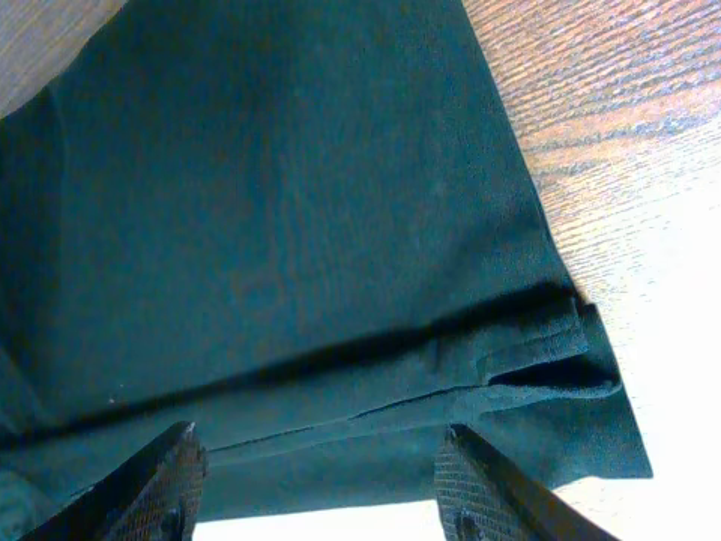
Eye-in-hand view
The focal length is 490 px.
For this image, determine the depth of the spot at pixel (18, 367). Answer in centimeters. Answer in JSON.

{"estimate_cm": 35.5}

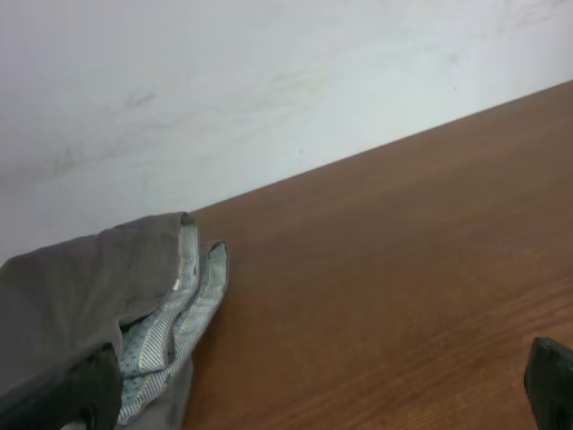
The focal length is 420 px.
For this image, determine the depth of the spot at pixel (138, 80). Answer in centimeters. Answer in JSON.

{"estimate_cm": 54.8}

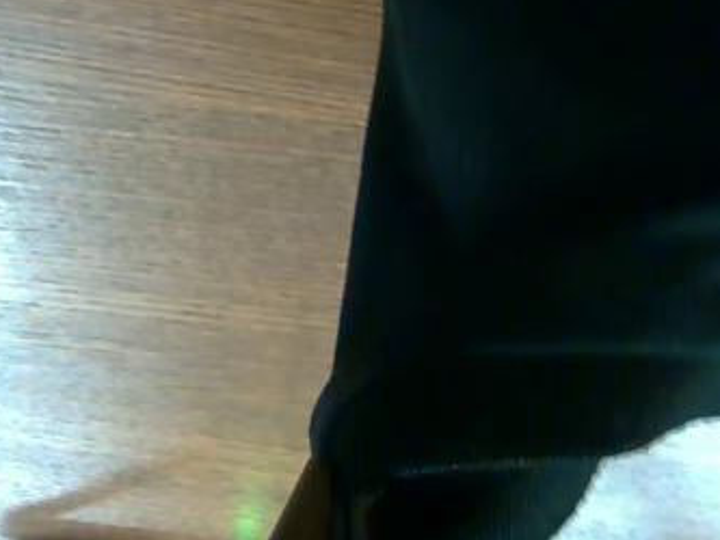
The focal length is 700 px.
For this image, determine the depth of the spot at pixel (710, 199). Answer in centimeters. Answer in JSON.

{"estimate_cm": 17.2}

